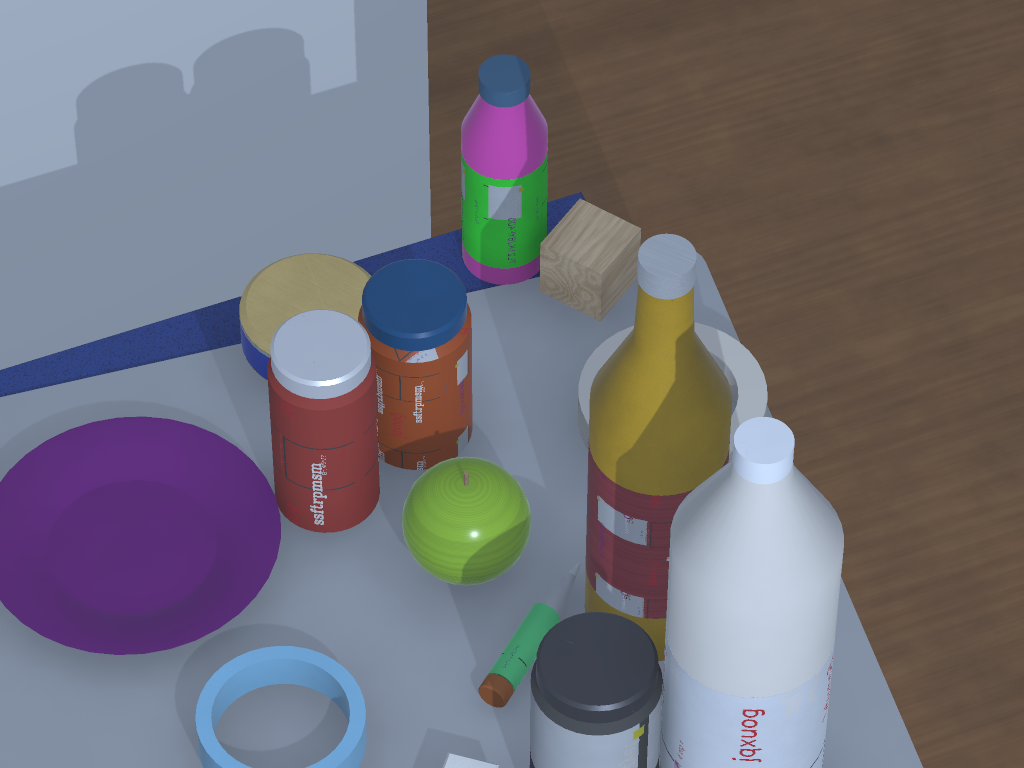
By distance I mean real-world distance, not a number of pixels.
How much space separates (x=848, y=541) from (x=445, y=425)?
913 mm

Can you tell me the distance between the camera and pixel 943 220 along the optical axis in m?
3.615

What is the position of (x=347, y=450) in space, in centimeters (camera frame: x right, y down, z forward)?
(-9.2, 3.7, 249.0)

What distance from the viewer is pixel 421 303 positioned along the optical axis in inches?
98.37

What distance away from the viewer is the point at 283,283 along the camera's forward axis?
2.624 m

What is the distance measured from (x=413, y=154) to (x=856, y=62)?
743 millimetres

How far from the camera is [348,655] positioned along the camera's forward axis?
8.186 feet

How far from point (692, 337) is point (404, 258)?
1.303ft

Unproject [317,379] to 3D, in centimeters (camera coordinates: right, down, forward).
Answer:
(-10.7, -0.2, 244.5)

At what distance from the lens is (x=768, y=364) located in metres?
3.518

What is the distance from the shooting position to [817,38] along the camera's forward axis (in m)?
3.745

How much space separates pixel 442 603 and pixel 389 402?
11.8cm

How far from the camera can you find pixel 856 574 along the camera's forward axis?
3.386 metres

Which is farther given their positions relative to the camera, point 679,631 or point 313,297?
point 313,297

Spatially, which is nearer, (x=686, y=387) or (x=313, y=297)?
(x=686, y=387)

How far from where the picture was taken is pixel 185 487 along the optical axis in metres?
2.564

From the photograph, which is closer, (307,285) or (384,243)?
(307,285)
